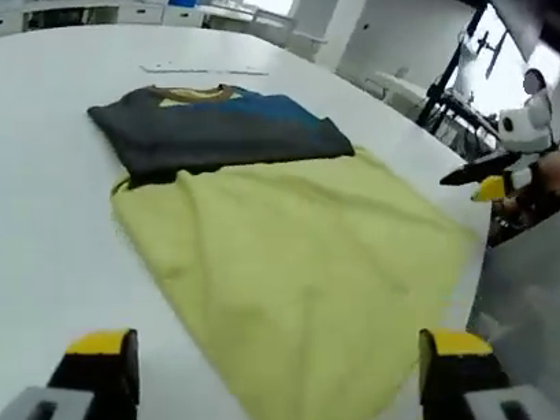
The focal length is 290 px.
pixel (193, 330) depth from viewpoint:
0.145 metres.
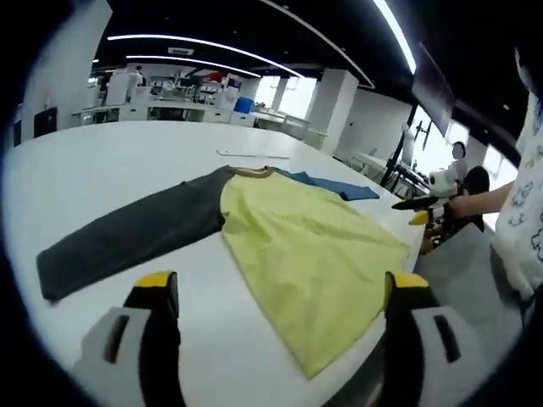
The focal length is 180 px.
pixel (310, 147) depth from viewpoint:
1.099 metres.
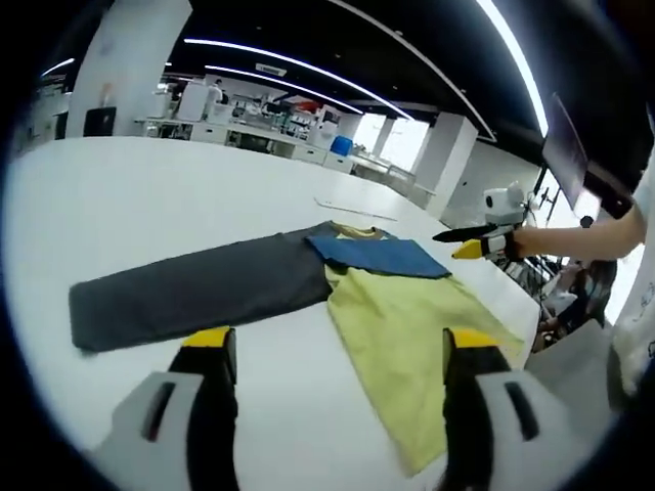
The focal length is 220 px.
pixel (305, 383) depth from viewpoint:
0.150 metres.
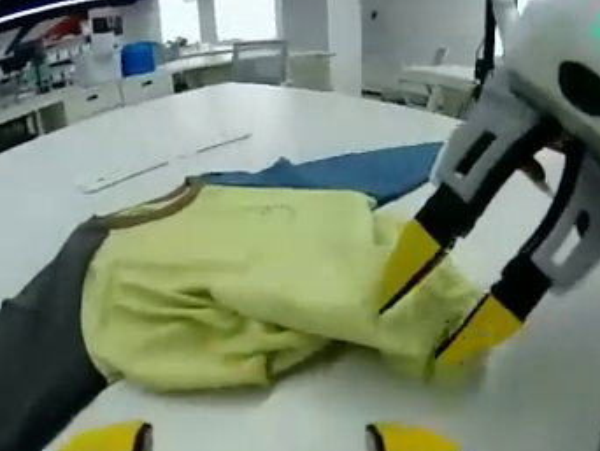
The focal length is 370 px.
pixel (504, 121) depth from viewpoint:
0.146 metres.
